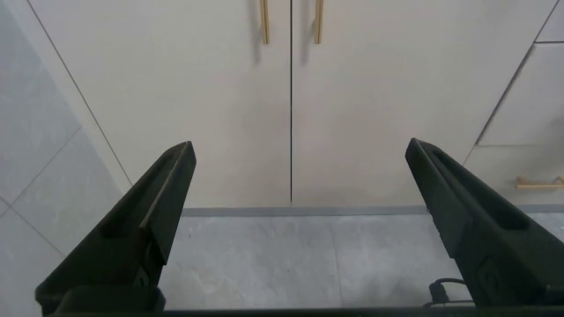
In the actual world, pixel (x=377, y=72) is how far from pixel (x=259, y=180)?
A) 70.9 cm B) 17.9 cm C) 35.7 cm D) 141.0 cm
C
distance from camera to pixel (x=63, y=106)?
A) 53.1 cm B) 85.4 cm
A
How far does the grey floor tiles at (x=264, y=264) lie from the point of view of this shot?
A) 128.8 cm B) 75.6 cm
B
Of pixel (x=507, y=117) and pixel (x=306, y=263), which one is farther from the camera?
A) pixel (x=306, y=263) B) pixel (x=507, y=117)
A
